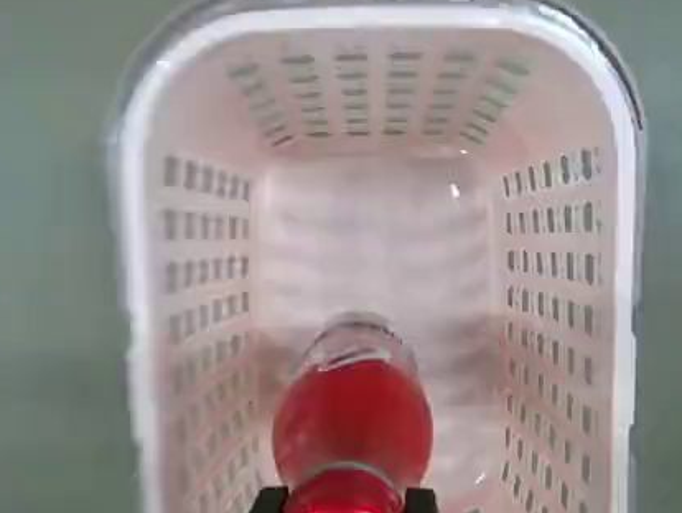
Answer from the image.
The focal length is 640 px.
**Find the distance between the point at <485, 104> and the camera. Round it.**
32 cm.

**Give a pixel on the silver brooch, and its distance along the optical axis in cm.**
No silver brooch in view.

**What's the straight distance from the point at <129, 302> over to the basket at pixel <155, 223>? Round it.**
3 cm.

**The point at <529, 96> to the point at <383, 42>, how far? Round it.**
8 cm.

